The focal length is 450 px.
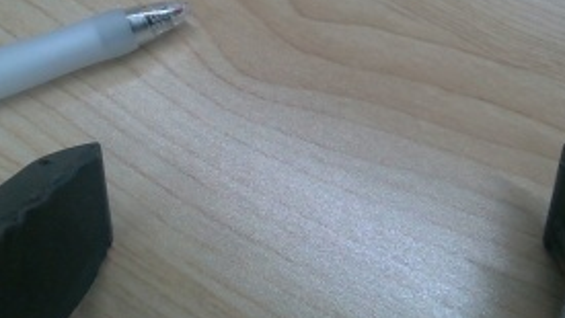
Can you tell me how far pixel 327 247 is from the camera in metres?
0.097

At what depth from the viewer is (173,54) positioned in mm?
118

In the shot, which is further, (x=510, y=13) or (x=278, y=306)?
(x=510, y=13)

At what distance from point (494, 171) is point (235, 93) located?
0.065 m

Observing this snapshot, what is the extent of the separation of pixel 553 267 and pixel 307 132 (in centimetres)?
6.1

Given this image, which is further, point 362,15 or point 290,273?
point 362,15

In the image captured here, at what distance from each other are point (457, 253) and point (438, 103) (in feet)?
0.122

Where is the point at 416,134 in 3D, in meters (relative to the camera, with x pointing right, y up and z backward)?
(0.032, 0.006, -0.107)

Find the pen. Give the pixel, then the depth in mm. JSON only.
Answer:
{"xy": [7, 66], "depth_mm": 106}

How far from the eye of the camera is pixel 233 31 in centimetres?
12.0

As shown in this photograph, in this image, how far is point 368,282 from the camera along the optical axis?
94 mm

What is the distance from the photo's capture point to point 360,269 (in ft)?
0.312

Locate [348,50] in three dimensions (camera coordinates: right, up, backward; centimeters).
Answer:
(1.8, 2.9, -11.7)

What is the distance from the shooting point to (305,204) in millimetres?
101

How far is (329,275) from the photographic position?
9.5 centimetres

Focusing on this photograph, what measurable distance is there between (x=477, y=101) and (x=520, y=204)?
0.027 m

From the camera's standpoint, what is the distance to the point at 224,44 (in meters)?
0.119
